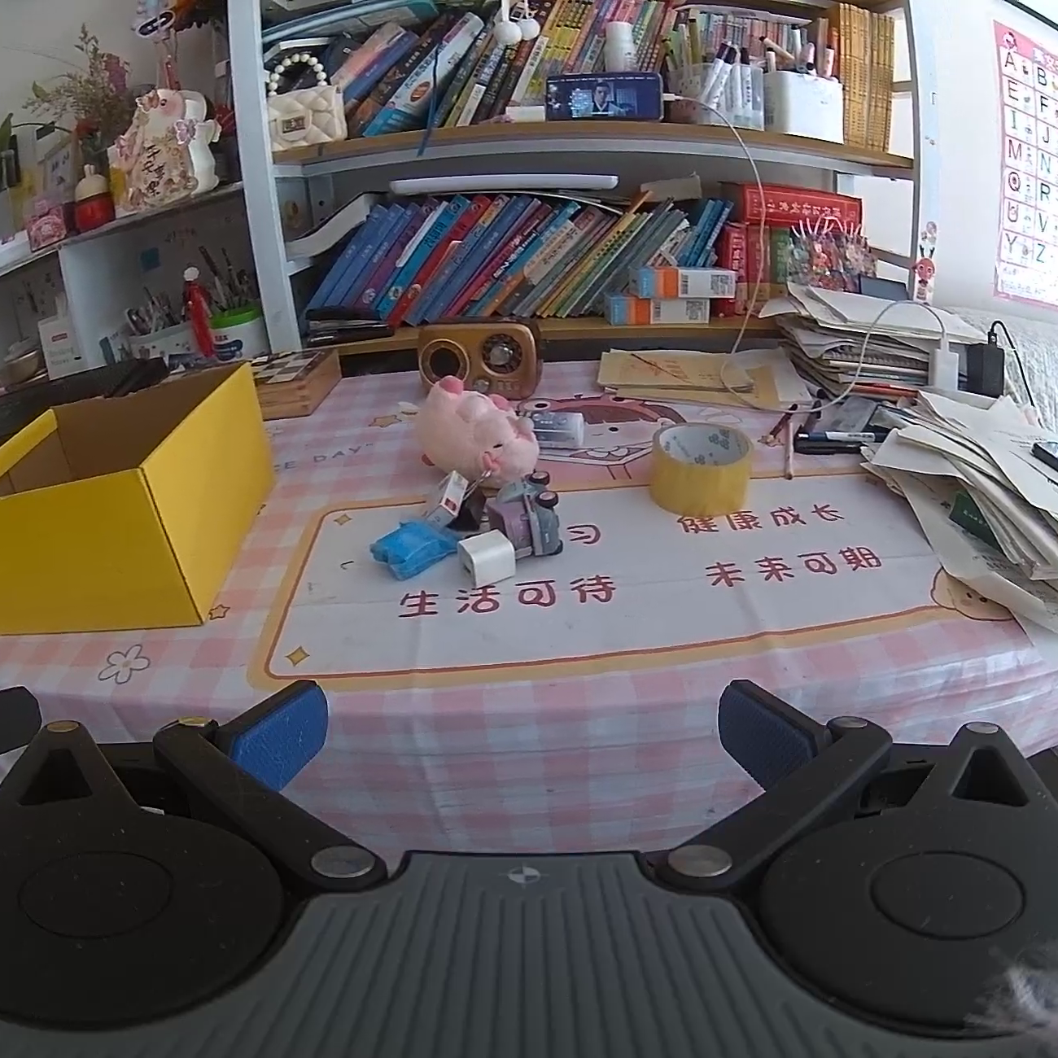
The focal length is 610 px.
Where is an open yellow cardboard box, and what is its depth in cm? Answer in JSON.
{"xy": [96, 530], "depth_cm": 31.5}
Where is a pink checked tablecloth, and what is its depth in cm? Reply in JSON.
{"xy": [544, 701], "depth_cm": 30.6}
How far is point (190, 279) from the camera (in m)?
0.727
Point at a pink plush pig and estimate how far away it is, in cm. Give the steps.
Position in the image: (474, 432)
Edges: (417, 411), (538, 459)
Apparent span = √((538 − 417)² + (459 − 411)²) = 130 px
True span ≈ 10.8 cm
Depth = focal length × true span / apparent span = 610 × 10.8 / 130 = 50.7 cm
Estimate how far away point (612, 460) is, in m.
0.533
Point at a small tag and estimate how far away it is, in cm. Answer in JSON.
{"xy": [450, 495], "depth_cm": 43.6}
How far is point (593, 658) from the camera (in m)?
0.330
